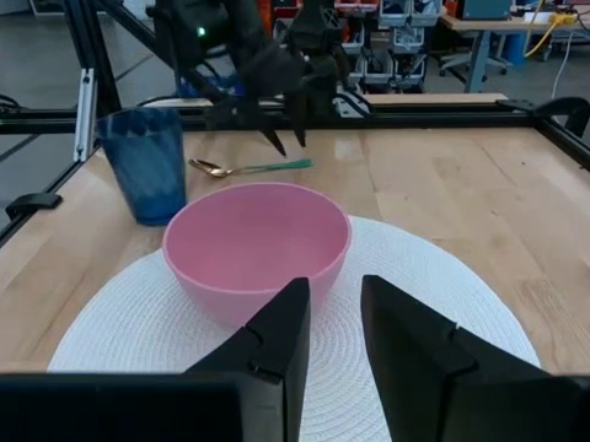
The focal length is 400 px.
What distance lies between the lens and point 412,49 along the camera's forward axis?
2060 mm

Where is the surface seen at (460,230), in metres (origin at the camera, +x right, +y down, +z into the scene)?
(0.182, 0.010, 0.437)

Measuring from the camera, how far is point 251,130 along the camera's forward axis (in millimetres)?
681

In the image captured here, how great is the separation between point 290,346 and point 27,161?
119.45 inches

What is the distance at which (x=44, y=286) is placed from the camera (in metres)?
0.377

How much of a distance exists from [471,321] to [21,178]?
2.706 m

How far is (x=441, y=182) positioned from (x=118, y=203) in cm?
41.7

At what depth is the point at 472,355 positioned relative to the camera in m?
0.062

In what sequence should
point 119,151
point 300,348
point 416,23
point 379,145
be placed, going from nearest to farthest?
1. point 300,348
2. point 119,151
3. point 379,145
4. point 416,23

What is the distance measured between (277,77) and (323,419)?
0.356 metres

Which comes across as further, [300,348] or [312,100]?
[312,100]

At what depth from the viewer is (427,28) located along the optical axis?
2029 millimetres

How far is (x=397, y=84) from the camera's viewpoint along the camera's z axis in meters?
2.142

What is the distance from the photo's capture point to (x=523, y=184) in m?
0.514

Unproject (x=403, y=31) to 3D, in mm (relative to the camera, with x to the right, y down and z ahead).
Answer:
(556, -971, 2033)

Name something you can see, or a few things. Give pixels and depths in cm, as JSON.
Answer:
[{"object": "blue cup", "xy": [141, 160], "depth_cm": 40.5}, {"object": "green handle", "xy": [251, 168], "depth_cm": 56.7}, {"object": "pink bowl", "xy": [255, 240], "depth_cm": 39.3}]

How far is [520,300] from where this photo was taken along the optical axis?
0.349 m

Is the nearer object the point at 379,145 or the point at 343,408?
the point at 343,408
